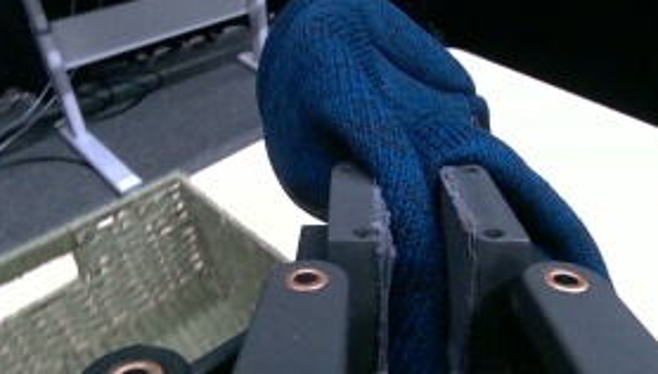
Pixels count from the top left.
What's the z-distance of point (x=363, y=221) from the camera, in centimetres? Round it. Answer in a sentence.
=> The depth of point (x=363, y=221) is 8 cm.
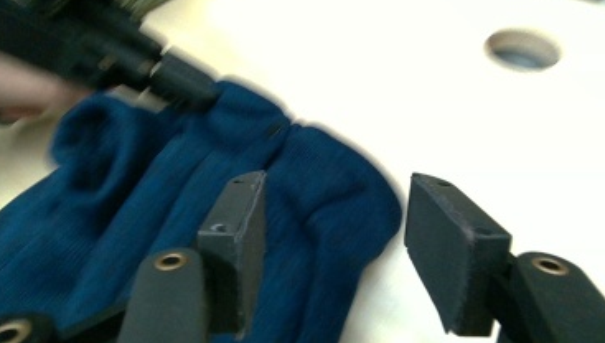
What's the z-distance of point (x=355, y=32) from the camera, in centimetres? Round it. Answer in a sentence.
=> The depth of point (x=355, y=32) is 28 cm.
